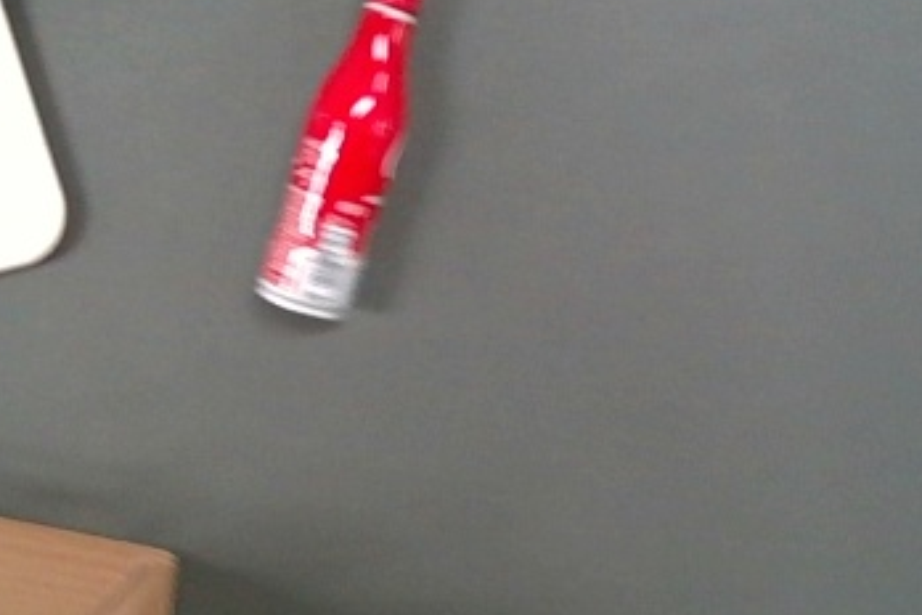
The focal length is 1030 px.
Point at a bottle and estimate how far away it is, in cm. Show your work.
Position in the image: (356, 123)
Edges: (306, 129), (397, 158)
Apparent span = √((397 - 306)² + (158 - 129)²) = 96 px
Actual span ≈ 5.1 cm
Depth = focal length · actual span / apparent span = 1030 · 5.1 / 96 = 54.7 cm
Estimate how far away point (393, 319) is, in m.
0.605
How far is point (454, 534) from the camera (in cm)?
63.4
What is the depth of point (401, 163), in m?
0.585
